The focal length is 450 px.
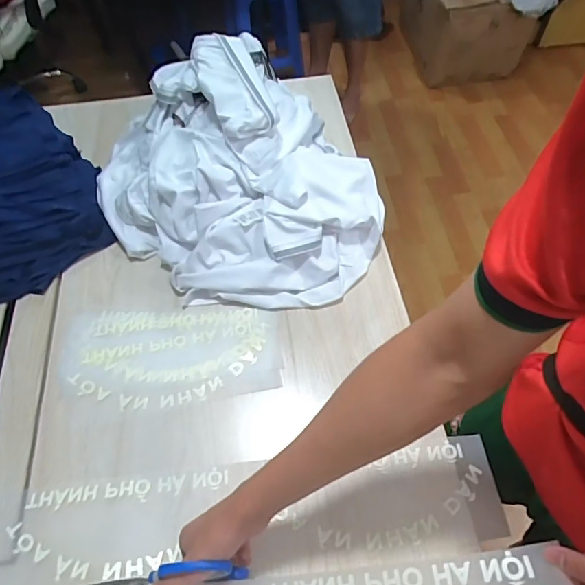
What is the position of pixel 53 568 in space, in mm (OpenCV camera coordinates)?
(-266, 308, 497)

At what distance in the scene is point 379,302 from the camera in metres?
0.674

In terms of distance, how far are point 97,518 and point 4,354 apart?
29.6 cm

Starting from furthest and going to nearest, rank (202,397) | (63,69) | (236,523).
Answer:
(63,69) > (202,397) > (236,523)

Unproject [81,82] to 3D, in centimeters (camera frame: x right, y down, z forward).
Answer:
(-109.3, -108.6, 231.0)

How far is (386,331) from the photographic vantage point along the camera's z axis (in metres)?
0.649

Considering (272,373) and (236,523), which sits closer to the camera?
(236,523)

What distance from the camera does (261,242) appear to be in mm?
679

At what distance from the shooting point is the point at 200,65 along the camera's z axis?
0.689 metres

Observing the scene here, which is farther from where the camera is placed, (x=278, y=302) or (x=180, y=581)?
(x=278, y=302)

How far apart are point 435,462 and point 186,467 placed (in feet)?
1.012

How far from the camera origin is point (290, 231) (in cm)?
65.5

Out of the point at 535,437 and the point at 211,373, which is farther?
the point at 211,373

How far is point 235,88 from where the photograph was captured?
68.0 centimetres

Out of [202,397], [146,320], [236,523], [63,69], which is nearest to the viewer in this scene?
[236,523]

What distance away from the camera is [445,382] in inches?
13.53

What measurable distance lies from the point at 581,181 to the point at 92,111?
1.031m

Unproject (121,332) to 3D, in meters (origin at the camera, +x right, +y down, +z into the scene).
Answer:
(-0.249, 0.058, 0.650)

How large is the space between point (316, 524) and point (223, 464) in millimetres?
133

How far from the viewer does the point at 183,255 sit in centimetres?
70.4

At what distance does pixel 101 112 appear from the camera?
98.4 centimetres

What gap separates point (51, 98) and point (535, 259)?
261.7 cm

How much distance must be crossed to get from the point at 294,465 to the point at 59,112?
3.164 ft
